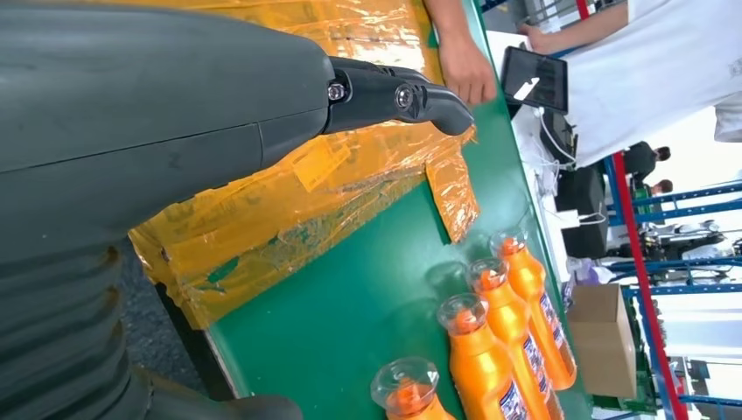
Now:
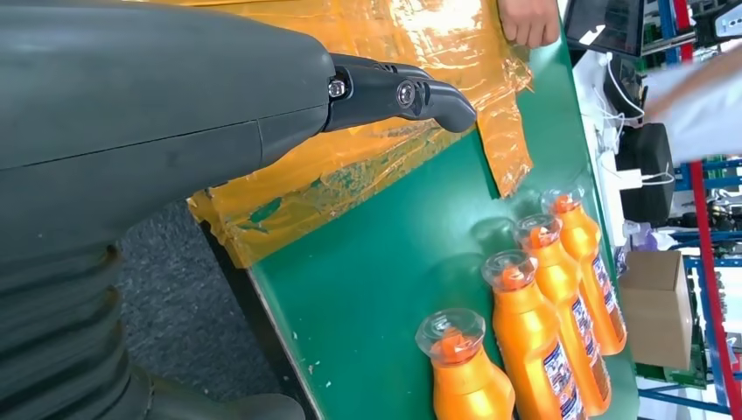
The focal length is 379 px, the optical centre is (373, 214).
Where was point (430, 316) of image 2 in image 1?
[384, 366]
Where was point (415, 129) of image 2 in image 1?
[368, 184]
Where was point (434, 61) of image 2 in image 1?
hidden
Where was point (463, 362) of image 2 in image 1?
[417, 413]
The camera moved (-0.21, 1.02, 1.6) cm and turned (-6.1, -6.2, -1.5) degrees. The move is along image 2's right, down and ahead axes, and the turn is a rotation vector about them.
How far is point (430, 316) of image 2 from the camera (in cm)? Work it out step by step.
Same point in image 1: (384, 366)
Lens distortion: small
With the camera's turn undone = (384, 366) rotated by (6.1, 6.2, 1.5) degrees = (421, 323)
Parallax in x = 421 - 430 = -9 px, too small to triangulate
Depth by eye ≈ 36.8 cm
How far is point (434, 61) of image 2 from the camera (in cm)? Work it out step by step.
Same point in image 1: hidden, so can't triangulate
Depth by eye ≈ 39.5 cm
